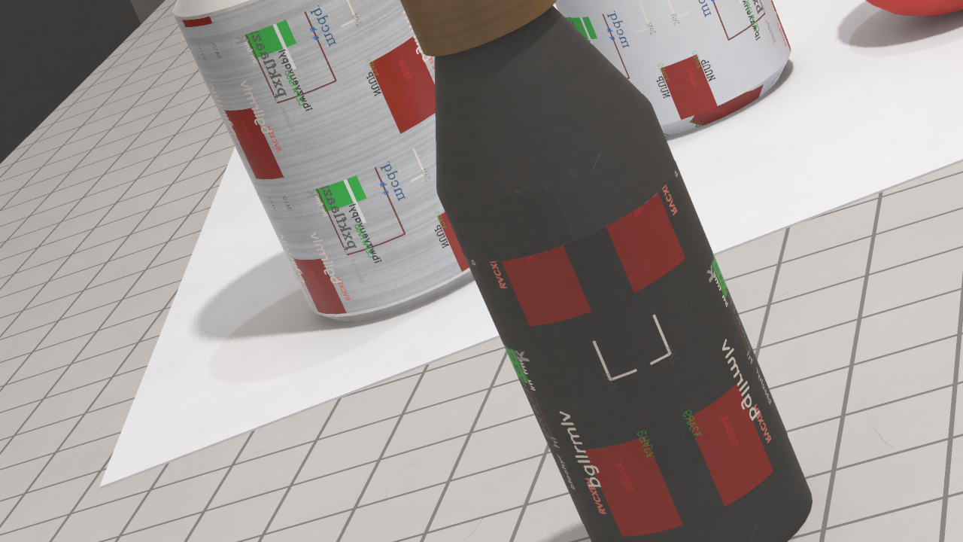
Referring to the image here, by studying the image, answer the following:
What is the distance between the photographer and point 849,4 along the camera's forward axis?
89.7 centimetres

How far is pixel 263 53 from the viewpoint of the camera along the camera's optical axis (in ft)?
2.49

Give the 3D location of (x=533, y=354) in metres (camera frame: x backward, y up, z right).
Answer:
(-0.536, -0.017, 0.011)

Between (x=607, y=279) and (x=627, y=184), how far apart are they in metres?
0.02

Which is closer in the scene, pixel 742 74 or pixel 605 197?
pixel 605 197

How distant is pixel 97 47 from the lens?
5.505 ft

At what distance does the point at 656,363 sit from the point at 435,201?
0.837 ft

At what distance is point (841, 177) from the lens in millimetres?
740

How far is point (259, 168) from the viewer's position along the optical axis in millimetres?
784

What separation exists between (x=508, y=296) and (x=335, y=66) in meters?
0.24

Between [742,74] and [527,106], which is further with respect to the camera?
[742,74]

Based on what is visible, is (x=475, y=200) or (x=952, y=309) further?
(x=952, y=309)

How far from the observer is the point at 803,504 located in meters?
0.56

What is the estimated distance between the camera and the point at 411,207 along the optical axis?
774 mm

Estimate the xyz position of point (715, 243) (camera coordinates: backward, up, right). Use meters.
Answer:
(-0.732, 0.008, 0.066)

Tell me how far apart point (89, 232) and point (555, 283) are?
54.2cm

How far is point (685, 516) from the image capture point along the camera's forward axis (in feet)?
1.77

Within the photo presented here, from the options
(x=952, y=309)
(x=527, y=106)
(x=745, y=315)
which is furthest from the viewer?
(x=745, y=315)

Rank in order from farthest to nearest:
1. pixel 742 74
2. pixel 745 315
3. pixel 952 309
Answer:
pixel 742 74 → pixel 745 315 → pixel 952 309

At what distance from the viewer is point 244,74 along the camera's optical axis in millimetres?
765

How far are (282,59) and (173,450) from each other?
118 mm

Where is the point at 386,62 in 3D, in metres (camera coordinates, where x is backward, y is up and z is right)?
(-0.765, 0.061, -0.028)

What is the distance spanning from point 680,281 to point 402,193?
25.3cm
